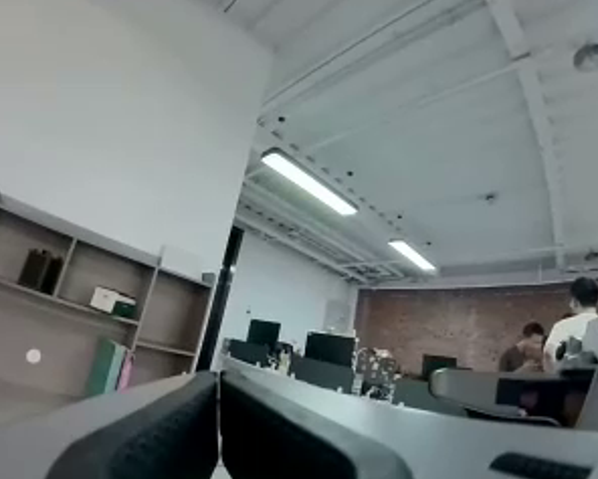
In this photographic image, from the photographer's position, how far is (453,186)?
10.563 feet

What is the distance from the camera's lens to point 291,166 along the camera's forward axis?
2.45 meters

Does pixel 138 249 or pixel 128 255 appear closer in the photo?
pixel 128 255

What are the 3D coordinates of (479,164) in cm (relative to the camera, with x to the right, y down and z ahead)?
(173.6, -67.9, 280.1)

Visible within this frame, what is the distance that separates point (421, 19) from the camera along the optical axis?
159.6cm

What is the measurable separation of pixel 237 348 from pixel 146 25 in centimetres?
345.7

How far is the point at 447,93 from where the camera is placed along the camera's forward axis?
2.08m

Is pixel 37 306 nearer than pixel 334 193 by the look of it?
Yes

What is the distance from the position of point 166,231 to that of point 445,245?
14.546 feet

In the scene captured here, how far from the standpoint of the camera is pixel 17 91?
2.435ft

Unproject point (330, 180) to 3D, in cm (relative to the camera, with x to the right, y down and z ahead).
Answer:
(35.9, -65.0, 343.6)

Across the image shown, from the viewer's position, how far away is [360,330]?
6.14 m

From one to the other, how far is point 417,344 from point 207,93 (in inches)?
211.24

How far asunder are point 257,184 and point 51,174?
2734 millimetres

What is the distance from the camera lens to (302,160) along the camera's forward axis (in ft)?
10.29

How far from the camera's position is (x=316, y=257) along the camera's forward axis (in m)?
5.36

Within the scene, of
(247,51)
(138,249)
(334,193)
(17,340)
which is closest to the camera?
(17,340)

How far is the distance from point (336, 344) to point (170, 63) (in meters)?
2.82

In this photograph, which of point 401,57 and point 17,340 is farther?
point 401,57

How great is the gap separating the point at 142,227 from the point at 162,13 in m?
1.18

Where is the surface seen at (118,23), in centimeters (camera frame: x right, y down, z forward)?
(-79.5, -104.1, 107.1)

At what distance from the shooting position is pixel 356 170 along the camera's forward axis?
126.19 inches

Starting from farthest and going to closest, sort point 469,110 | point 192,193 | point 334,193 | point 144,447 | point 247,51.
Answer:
point 334,193 → point 469,110 → point 247,51 → point 192,193 → point 144,447
